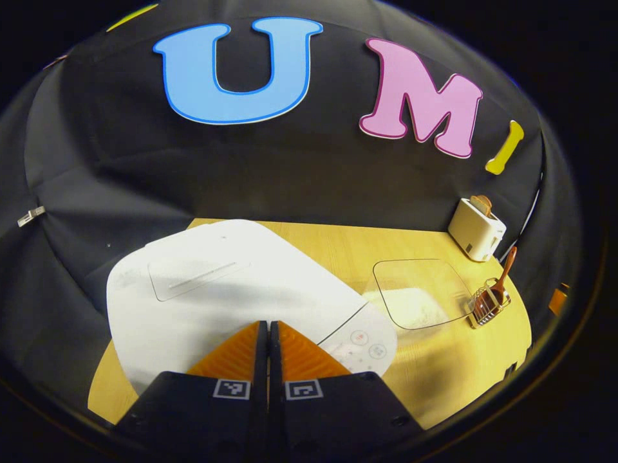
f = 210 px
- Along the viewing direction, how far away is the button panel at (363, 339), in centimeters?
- Roughly 14.9cm.
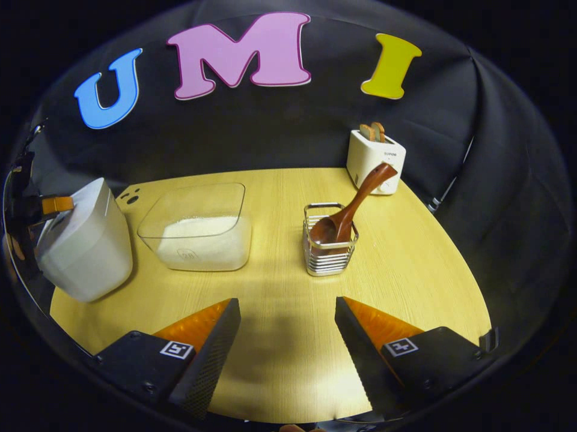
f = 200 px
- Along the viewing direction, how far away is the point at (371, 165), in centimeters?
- Roughly 46.0cm.
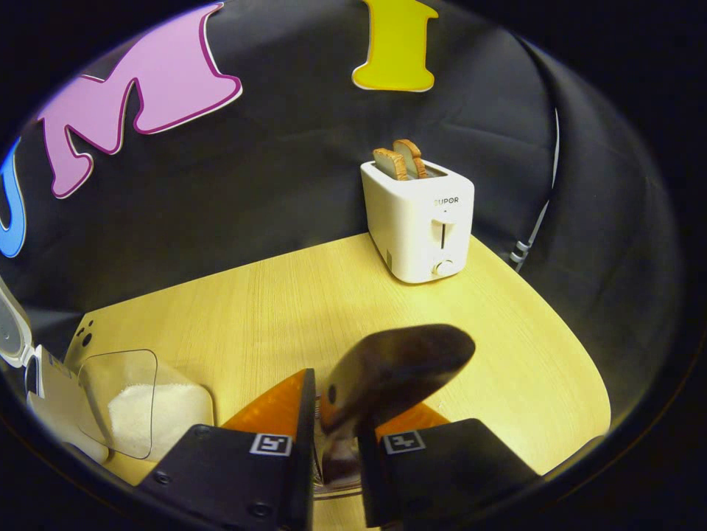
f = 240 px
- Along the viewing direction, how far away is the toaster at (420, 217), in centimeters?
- Roughly 27.2cm.
